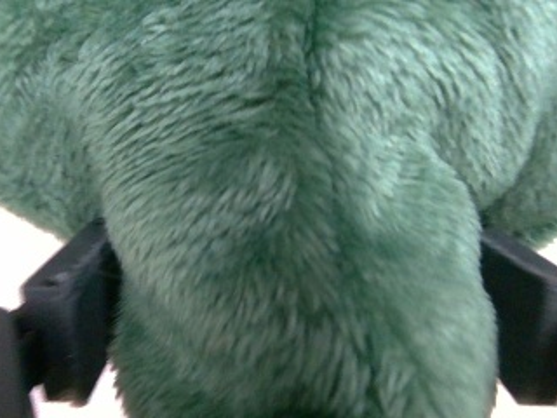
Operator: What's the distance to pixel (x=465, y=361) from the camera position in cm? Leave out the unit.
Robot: 6.6
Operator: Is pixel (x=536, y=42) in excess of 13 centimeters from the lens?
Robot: no
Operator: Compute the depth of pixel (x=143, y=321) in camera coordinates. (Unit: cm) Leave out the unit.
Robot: 7.5
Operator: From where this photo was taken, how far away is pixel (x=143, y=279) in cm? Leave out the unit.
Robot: 7.2
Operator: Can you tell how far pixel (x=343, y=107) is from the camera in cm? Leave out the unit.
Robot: 6.9
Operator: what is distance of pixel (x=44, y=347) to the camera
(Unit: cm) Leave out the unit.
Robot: 6.5
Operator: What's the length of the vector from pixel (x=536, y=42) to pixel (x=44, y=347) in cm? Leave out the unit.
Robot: 10.7
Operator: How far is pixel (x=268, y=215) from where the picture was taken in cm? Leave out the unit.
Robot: 6.8
